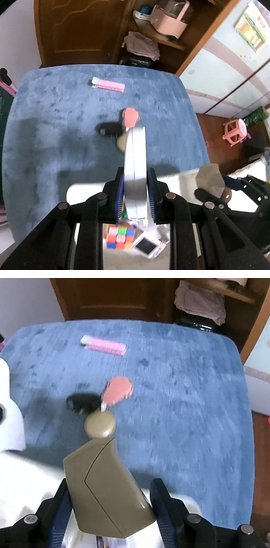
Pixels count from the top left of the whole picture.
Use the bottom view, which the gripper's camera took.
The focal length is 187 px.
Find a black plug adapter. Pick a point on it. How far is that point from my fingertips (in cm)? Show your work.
Where the fingertips would meet: pixel (114, 486), depth ~ 12.9 cm
Black plug adapter: pixel (82, 401), depth ~ 31.3 cm
Forward = object depth - fingertip depth = 31.3 - 12.9 = 18.4 cm
Right of the fingertips ~ -5.4 cm
Down from the fingertips ~ -9.3 cm
Distance = sqrt(forward**2 + right**2 + down**2) = sqrt(18.4**2 + (-5.4)**2 + (-9.3)**2) = 21.3 cm
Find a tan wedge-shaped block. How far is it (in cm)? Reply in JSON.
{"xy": [107, 490], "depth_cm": 9.5}
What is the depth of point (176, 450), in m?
0.286
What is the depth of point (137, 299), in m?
1.066
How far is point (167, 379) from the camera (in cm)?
33.6
